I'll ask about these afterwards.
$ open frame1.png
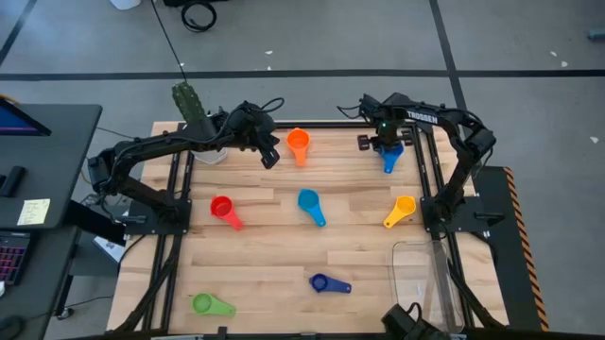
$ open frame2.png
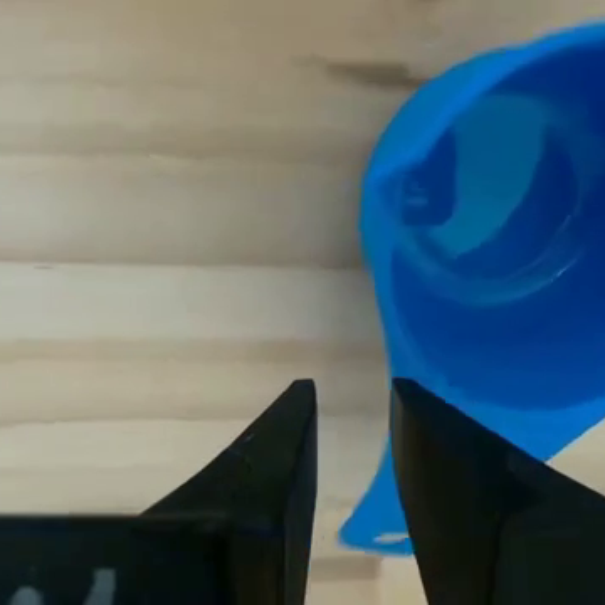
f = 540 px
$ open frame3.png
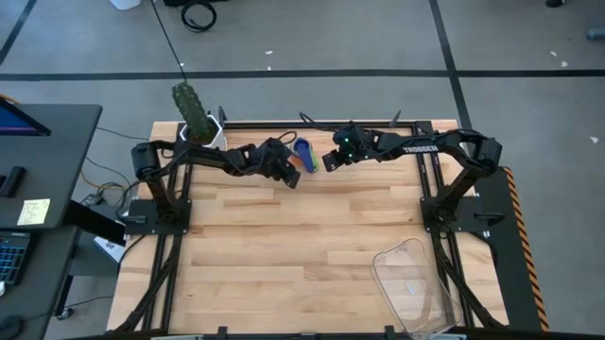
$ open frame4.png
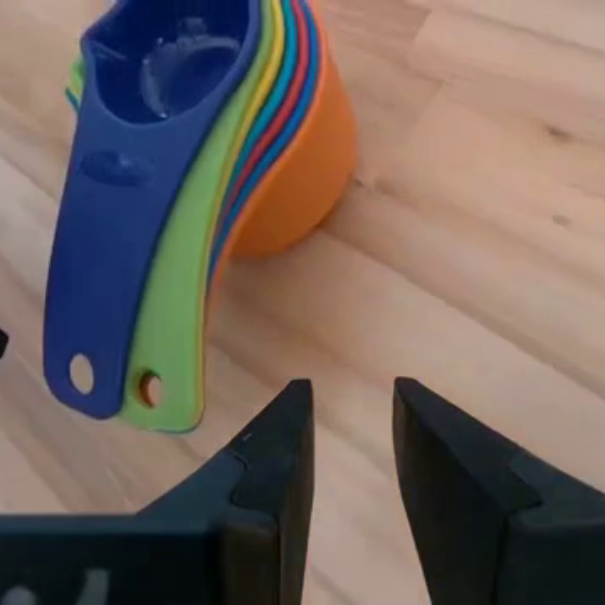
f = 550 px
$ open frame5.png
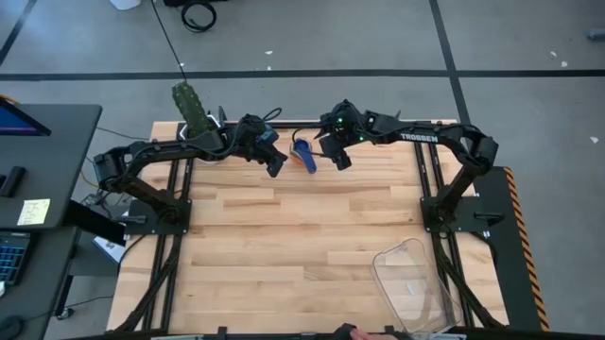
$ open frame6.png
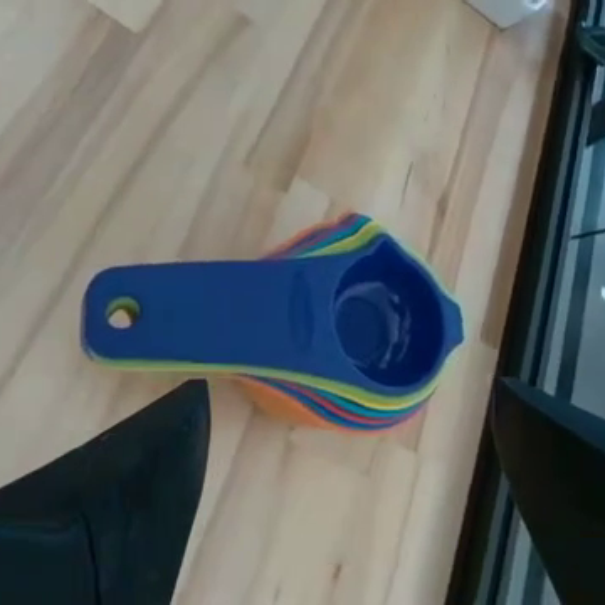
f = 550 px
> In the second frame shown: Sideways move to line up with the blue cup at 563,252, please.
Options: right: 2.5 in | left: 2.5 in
right: 2.5 in
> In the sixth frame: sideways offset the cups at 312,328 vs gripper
left: 0.3 in
